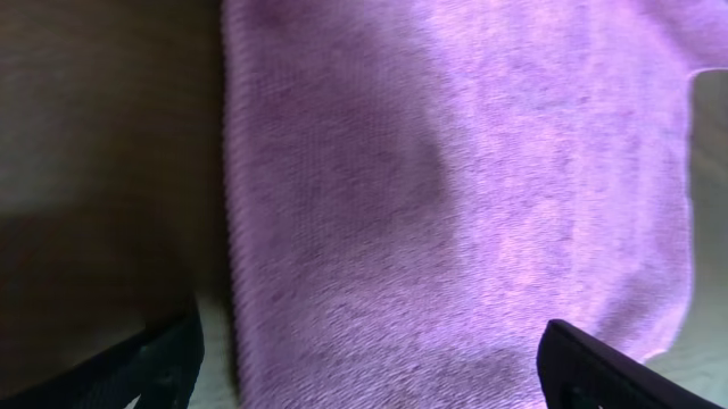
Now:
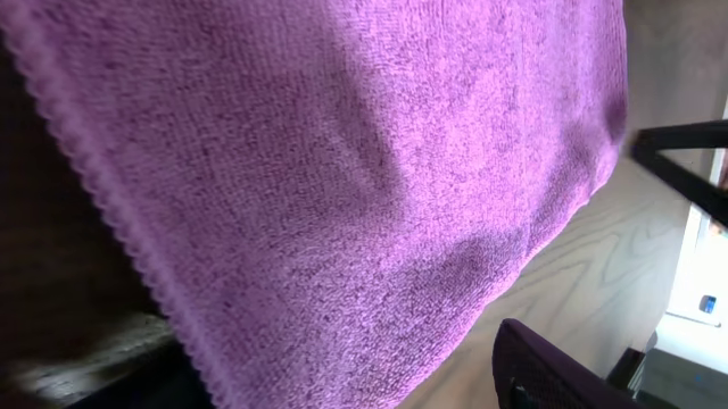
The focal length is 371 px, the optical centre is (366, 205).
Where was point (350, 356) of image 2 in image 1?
out of view
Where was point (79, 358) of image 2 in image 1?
moved
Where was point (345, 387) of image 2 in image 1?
out of view
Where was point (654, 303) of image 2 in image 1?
out of view
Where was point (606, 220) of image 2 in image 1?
[691, 356]
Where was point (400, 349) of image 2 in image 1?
out of view
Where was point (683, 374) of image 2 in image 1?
out of view
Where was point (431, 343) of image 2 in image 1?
out of view
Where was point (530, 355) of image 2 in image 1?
on the gripper
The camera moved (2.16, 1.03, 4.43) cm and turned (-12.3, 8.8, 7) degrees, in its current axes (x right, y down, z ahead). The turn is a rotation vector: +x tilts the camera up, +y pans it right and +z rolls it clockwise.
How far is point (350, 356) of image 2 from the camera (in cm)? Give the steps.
Match in image 1: out of view, so can't triangulate
Estimated depth ≈ 11.2 cm
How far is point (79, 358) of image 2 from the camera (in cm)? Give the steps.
Match in image 1: it moved, so can't triangulate
Estimated depth ≈ 7.5 cm
